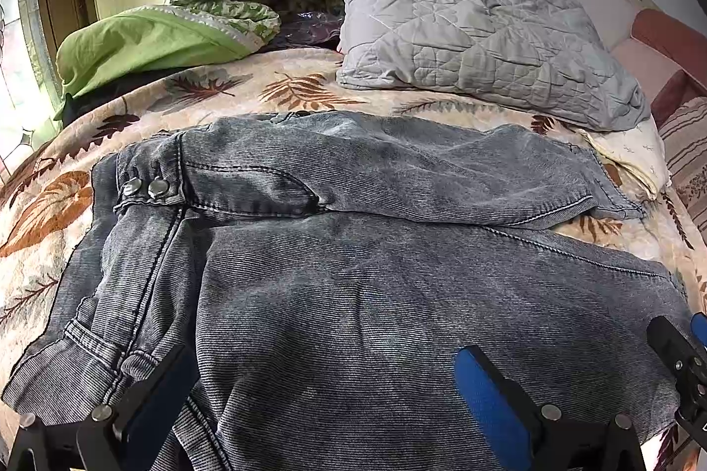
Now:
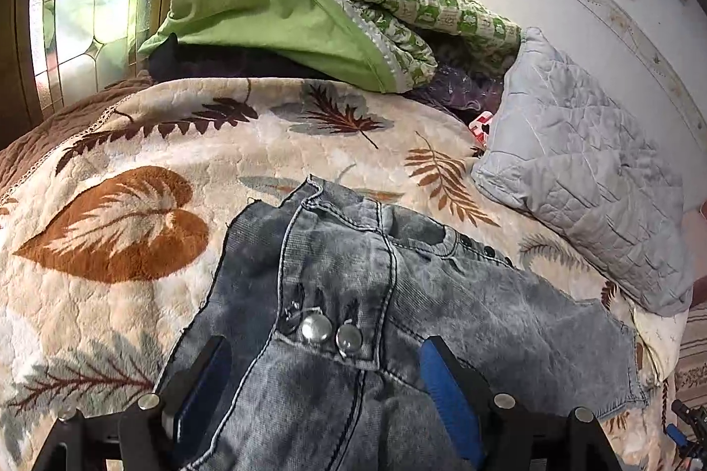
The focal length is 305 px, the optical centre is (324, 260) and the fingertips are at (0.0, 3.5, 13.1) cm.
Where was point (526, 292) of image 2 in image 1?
[385, 127]
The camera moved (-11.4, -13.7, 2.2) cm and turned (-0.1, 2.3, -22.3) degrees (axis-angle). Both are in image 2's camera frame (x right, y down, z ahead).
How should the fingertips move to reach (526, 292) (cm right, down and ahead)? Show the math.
In image 1: (385, 127)
Lens distortion: too large to triangulate
Estimated depth ~ 25.9 cm
Right of the camera ~ 20.6 cm
Down from the camera ~ 3.3 cm
Offset = (right, down, depth) - fingertips = (20.6, 3.3, 25.9) - (0.0, 3.5, 13.1) = (20.6, -0.2, 12.8) cm
Between the fingers? no
